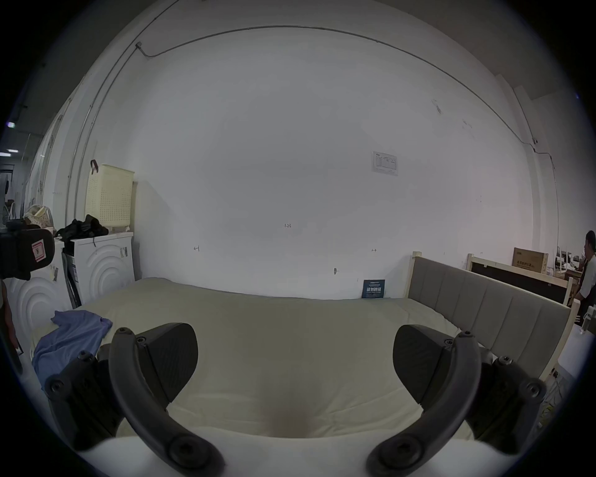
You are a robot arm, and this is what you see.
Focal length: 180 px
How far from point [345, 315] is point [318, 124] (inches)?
Estimated: 48.6 inches.
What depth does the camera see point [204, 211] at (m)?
Approximately 1.097 meters.
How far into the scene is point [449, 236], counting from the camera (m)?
It's roughly 1.146 meters from the lens.
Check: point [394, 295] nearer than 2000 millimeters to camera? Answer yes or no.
yes
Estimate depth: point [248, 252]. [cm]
Looks like 112.2 centimeters.
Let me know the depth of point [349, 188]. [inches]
The depth is 43.5 inches.
